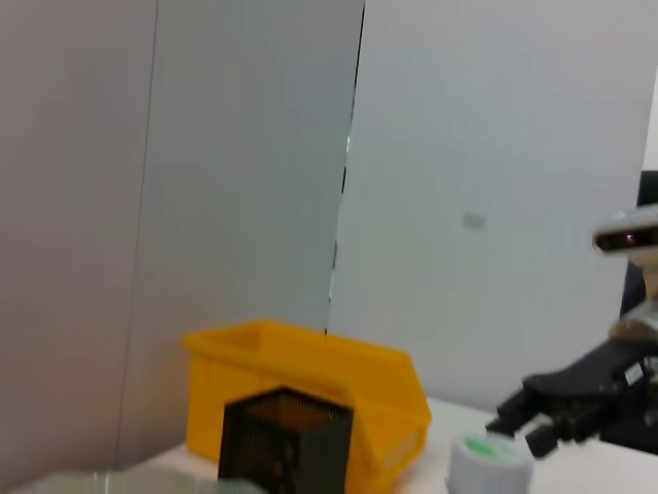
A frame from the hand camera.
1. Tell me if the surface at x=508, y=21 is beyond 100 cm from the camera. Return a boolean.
false
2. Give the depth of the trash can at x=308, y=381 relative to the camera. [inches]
21.3
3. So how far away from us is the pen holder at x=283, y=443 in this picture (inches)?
17.1
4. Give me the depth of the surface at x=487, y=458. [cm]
24.0
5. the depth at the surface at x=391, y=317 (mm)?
935
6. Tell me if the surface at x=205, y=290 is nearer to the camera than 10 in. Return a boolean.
false
